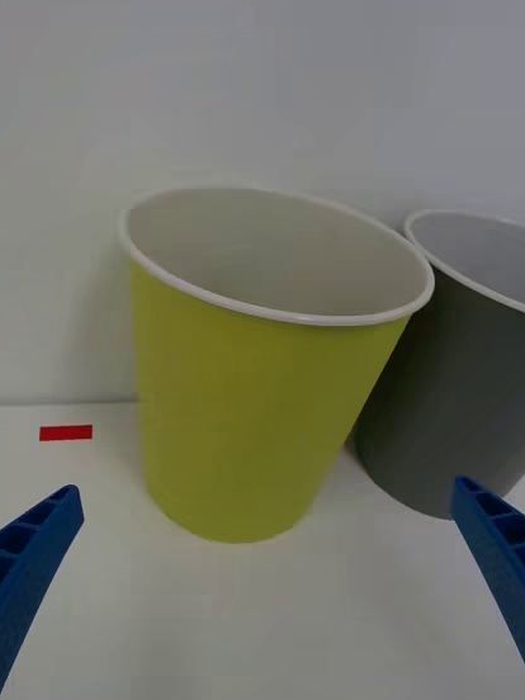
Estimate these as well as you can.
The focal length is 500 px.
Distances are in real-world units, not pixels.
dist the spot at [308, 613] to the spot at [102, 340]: 29.2 cm
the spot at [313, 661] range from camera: 33.6 cm
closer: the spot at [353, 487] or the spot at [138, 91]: the spot at [138, 91]
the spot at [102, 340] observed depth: 46.6 cm
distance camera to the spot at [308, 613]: 36.3 cm
